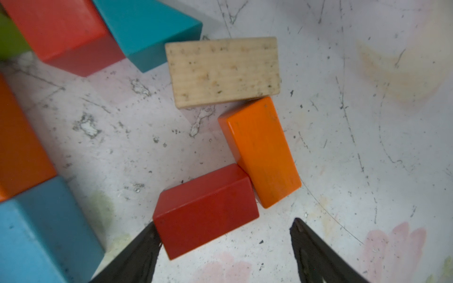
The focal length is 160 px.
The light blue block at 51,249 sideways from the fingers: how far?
Left: 86 millimetres
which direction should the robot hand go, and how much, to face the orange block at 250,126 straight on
Right: 14 millimetres / up: 53 millimetres
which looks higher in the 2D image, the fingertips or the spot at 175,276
The fingertips
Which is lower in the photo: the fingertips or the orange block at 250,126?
The fingertips
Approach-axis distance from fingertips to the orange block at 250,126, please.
Approximately 22 millimetres
